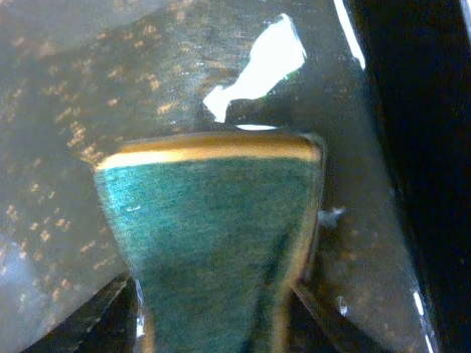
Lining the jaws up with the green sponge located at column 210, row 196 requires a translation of 1 millimeter to the right and 32 millimeters up.
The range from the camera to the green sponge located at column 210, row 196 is 80 millimeters.
